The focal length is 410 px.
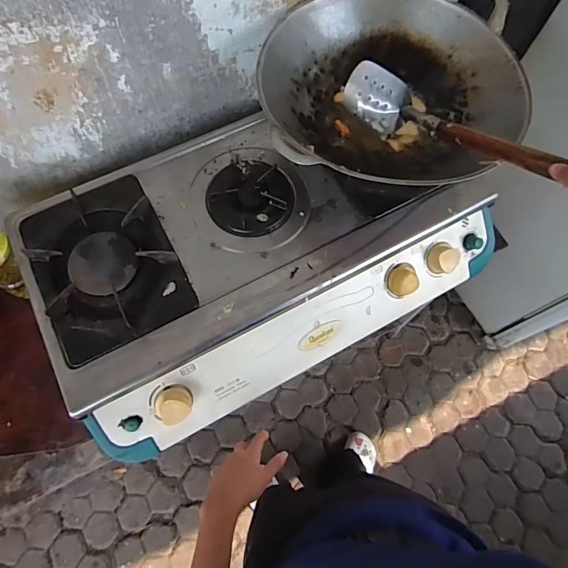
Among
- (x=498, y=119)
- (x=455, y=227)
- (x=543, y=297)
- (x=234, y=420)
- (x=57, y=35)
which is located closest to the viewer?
(x=57, y=35)

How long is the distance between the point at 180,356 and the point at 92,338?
0.411ft

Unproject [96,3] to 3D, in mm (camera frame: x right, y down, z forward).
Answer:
(-234, -349, 501)

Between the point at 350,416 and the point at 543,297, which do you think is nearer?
the point at 543,297

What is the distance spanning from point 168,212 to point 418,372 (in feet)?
3.652

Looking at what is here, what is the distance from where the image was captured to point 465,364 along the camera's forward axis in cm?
146.0

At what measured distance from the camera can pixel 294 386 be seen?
55.84 inches

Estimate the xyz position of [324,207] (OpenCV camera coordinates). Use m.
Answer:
(0.065, -0.121, 0.651)

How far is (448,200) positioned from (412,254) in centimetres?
10.8

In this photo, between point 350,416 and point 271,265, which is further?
point 350,416

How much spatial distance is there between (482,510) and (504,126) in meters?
1.215

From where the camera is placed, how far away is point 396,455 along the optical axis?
134.7cm

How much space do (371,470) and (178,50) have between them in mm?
1218

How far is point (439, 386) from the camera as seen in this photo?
4.711 ft

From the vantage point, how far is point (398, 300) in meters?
0.689

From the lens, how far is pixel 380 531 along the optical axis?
1.357 feet

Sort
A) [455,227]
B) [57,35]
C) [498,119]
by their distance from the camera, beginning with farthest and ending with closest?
[455,227], [498,119], [57,35]

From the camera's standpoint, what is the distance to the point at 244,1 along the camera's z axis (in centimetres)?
58.4

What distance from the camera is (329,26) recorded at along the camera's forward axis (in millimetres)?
643

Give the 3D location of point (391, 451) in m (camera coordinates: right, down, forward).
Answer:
(0.347, 0.542, 1.349)

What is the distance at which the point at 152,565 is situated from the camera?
1219 millimetres

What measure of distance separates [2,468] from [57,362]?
988 millimetres

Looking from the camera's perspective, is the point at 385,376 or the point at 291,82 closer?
the point at 291,82
